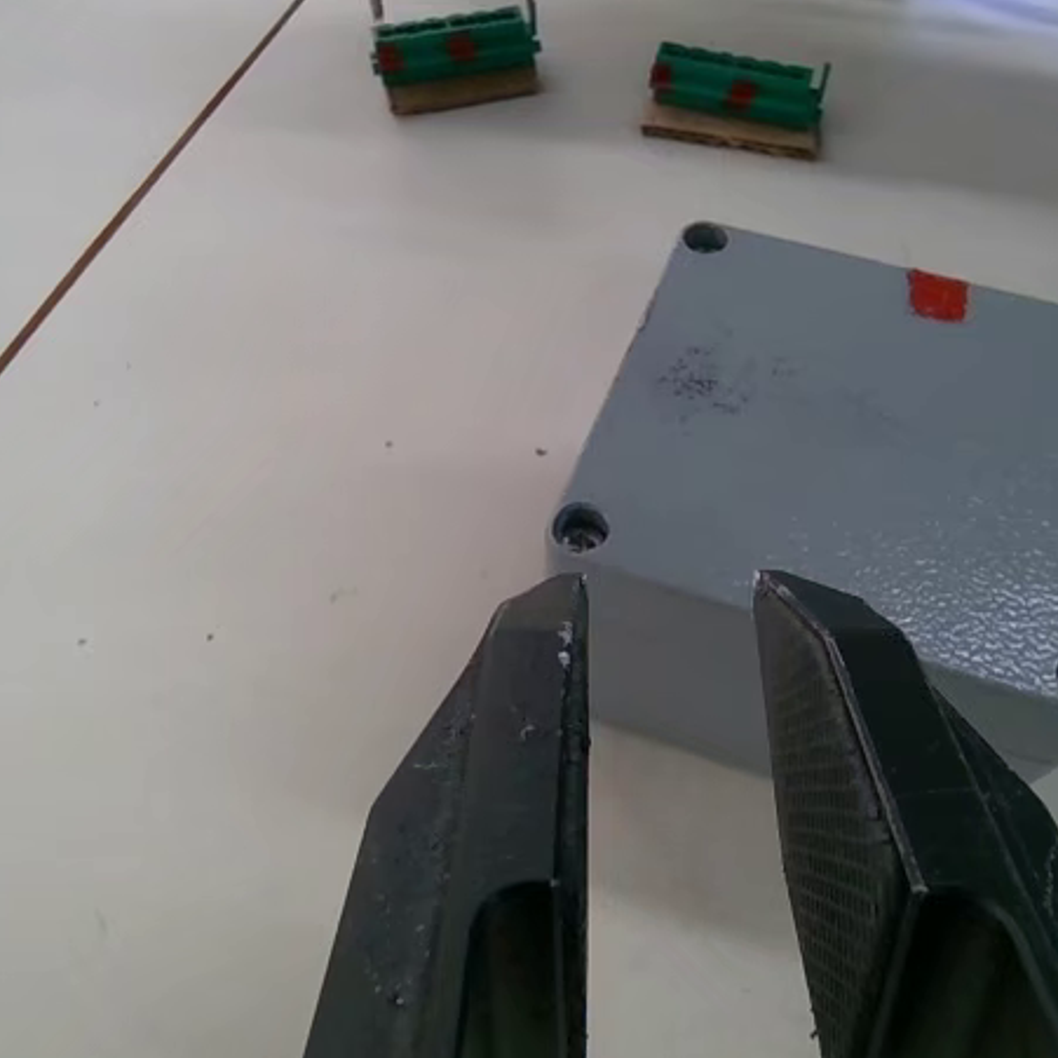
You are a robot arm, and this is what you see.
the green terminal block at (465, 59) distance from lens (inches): 10.0
